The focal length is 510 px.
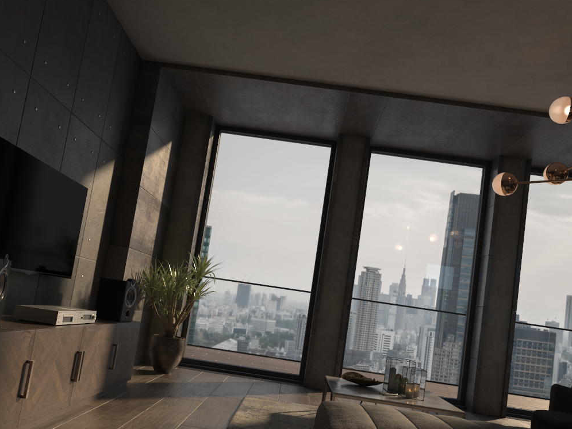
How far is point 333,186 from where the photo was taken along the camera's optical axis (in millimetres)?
6068

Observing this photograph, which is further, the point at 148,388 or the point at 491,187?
the point at 491,187

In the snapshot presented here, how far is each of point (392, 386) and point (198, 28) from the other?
3340mm

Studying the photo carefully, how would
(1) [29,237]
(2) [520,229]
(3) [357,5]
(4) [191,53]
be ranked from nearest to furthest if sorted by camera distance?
1. (1) [29,237]
2. (3) [357,5]
3. (4) [191,53]
4. (2) [520,229]

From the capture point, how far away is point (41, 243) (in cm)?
340

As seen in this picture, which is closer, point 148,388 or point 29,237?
point 29,237

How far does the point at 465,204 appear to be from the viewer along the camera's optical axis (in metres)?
6.30

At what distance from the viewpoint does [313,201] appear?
20.8ft

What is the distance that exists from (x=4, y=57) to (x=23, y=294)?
1.50m

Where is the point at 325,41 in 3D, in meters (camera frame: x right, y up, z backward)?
(0.32, 1.41, -4.31)

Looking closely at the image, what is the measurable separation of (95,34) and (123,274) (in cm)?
207

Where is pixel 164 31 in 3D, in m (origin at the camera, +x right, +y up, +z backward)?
(-1.05, 1.57, -4.55)

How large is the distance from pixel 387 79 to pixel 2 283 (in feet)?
12.0

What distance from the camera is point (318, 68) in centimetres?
478

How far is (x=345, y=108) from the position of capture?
17.9ft

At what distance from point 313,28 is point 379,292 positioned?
128 inches

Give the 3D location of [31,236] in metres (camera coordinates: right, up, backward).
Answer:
(-1.64, -0.14, -3.27)

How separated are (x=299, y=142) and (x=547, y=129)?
2.77m

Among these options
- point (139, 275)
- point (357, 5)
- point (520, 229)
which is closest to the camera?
point (357, 5)

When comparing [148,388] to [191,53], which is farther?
[191,53]

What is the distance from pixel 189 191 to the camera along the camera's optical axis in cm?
612

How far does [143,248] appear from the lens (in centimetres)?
523

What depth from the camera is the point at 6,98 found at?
3.01 metres
